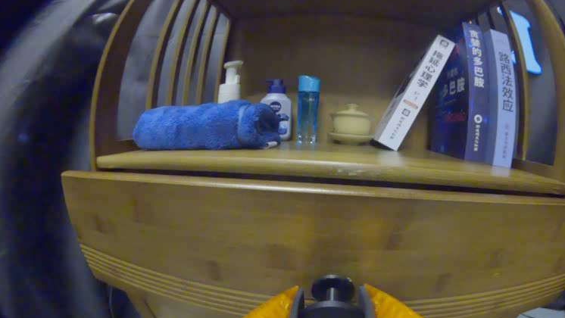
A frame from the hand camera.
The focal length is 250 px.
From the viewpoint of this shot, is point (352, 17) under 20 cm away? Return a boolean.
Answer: false
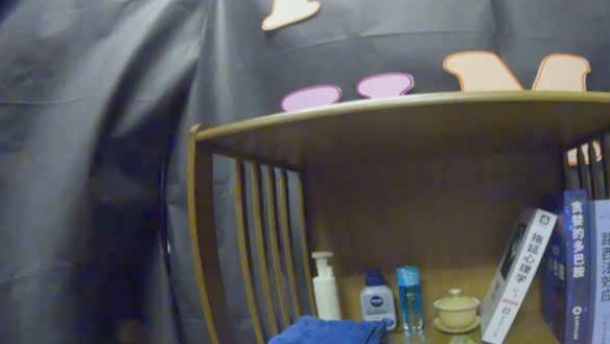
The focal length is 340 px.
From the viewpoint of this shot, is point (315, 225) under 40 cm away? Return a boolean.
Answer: false
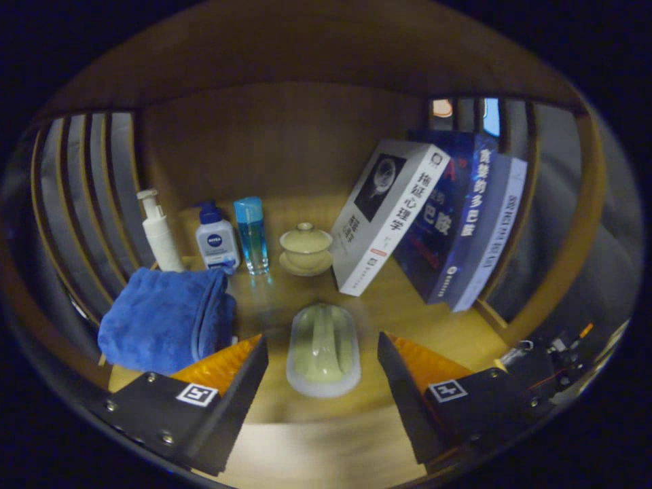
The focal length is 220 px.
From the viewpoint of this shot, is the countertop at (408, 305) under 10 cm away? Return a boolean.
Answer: false
